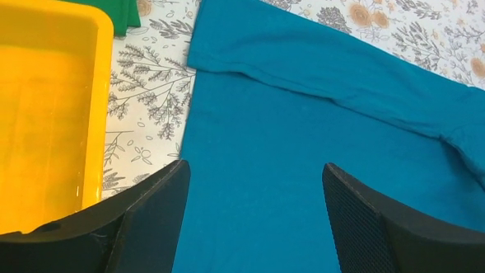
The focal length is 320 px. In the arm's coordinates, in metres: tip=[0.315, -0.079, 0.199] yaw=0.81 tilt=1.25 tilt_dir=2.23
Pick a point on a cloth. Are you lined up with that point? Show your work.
Cloth: at (280, 110)
Spot straight below the gripper: (177, 207)
Error right in the image ~ 0.109 m
Error up in the image ~ 0.115 m
Image right, in the arm's axes = (cos(yaw), sin(yaw)) = (cos(0.81), sin(0.81)) = (0.689, 0.724)
Image up, in the arm's axes = (-sin(yaw), cos(yaw)) = (-0.724, 0.689)
Move = error right * image right + error up * image up = 0.109 * (0.689, 0.724) + 0.115 * (-0.724, 0.689) = (-0.008, 0.158) m
Goal = tip + move = (0.315, -0.079) + (-0.008, 0.158) = (0.307, 0.079) m
Length of the move = sqrt((-0.008)**2 + 0.158**2) = 0.158 m
Lined up (within 0.02 m)? 0.158 >= 0.02, so no
